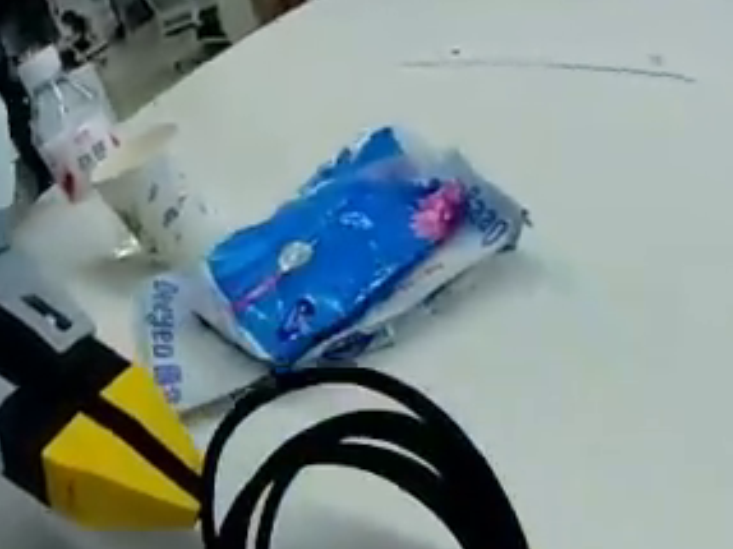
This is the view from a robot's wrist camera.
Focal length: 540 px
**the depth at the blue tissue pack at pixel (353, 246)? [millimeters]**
271 millimetres.

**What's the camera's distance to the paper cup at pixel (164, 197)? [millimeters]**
336 millimetres.

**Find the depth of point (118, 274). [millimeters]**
388 millimetres.

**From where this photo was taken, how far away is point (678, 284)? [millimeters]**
218 millimetres.

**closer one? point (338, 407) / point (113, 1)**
Point (338, 407).

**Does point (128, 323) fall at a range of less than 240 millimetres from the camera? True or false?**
False.

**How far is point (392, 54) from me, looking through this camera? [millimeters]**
564 millimetres.

